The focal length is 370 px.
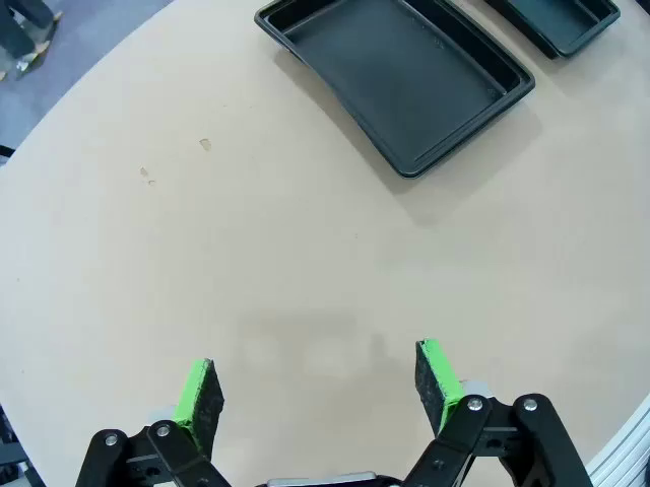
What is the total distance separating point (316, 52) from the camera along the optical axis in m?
0.276

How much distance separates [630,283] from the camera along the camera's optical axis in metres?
0.230

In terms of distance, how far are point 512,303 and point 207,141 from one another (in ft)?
0.859

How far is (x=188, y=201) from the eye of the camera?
0.269 meters

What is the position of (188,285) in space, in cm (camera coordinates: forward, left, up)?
(25.9, 10.1, -2.7)

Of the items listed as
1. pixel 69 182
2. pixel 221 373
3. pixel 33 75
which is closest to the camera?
pixel 221 373

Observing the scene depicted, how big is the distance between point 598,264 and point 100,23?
81.56 inches

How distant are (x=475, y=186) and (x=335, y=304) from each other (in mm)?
133

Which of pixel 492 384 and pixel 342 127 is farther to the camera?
pixel 342 127

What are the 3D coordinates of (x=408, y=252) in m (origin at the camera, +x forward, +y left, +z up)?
(0.250, -0.058, -0.002)

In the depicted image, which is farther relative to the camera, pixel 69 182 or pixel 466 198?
pixel 69 182

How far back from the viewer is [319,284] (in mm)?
252

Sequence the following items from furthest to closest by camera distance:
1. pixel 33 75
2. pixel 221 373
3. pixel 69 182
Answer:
1. pixel 33 75
2. pixel 69 182
3. pixel 221 373

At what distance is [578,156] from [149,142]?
36.1 centimetres

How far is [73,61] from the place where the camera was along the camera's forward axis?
4.331ft

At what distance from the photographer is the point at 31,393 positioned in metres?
0.256

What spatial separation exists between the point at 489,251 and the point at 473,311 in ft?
0.147

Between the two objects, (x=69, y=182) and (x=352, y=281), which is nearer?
(x=352, y=281)

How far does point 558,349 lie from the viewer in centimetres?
22.9

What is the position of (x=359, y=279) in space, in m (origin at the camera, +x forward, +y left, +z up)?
(0.250, -0.023, -0.021)

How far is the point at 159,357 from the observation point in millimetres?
253

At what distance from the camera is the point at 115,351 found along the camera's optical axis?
0.256 m

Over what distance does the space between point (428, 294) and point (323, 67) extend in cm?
19.4
